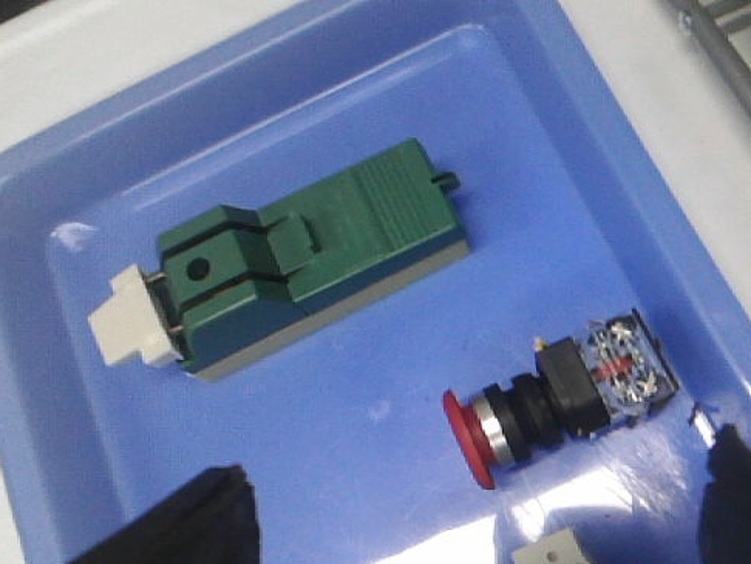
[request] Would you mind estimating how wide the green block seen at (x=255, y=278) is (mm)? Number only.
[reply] 50
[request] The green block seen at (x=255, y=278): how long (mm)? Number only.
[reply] 117
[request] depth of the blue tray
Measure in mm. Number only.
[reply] 285
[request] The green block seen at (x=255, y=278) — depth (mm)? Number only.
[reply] 268
